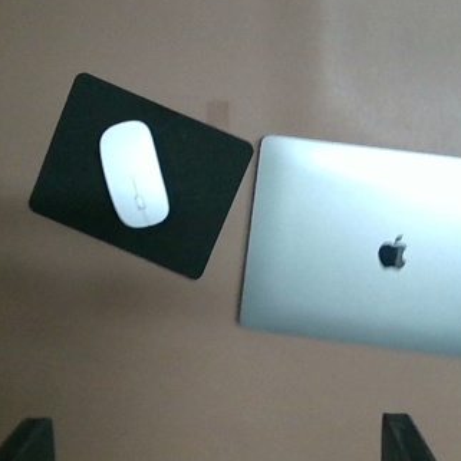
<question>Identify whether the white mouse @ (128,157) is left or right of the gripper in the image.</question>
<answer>left</answer>
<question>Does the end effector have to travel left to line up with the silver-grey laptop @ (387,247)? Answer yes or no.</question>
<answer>no</answer>
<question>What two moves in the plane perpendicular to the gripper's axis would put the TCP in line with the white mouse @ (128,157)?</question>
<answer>left: 12 cm and up: 9 cm</answer>
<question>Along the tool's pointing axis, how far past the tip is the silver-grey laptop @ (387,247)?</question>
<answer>42 cm</answer>
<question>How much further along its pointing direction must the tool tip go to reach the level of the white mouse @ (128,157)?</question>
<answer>42 cm</answer>
